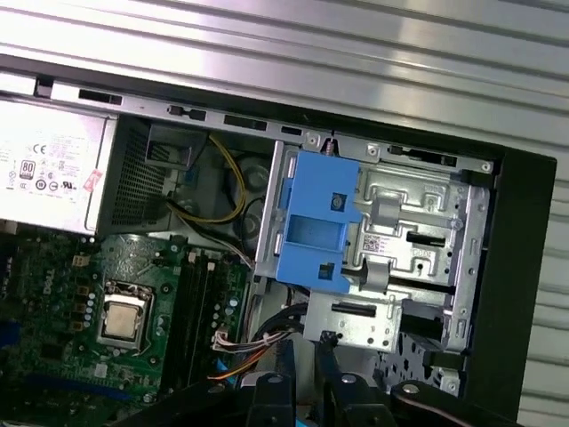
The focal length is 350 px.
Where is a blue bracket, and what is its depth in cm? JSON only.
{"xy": [316, 196], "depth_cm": 21.6}
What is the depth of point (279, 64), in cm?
39.1
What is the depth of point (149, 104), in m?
0.22
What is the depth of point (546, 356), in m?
0.39
